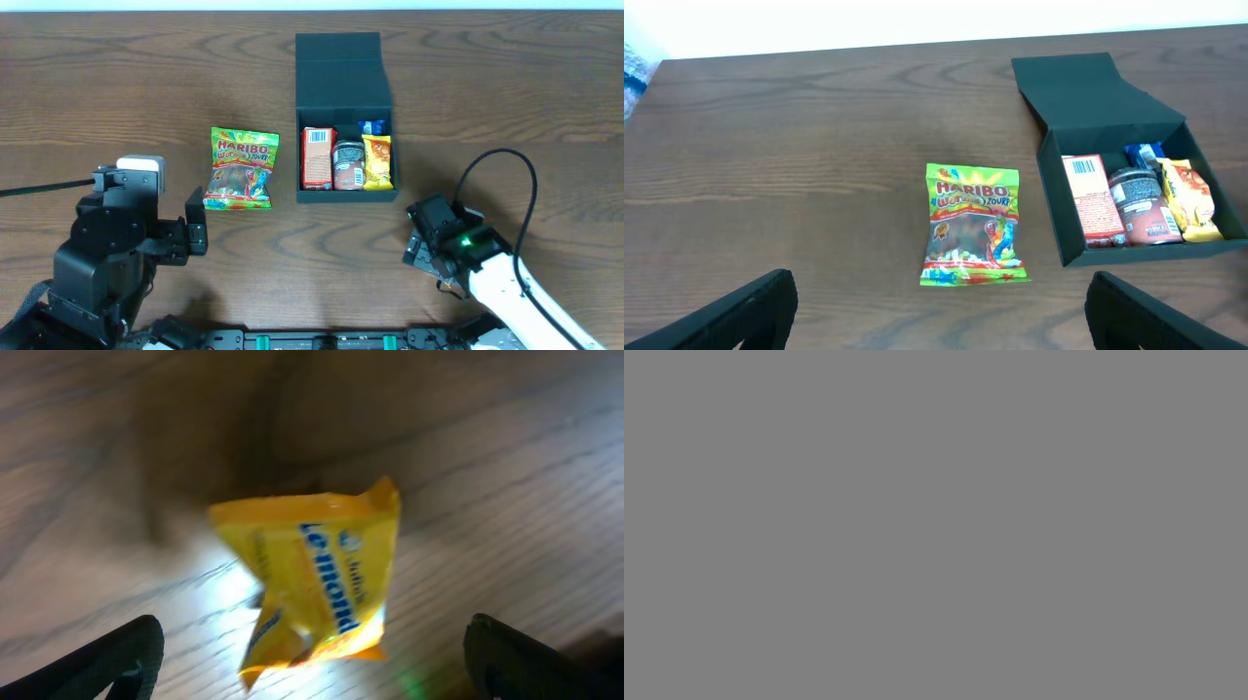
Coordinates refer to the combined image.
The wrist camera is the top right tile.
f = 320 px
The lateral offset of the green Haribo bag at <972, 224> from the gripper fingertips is 0.05 meters to the right.
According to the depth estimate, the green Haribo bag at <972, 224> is 0.43 meters from the camera.
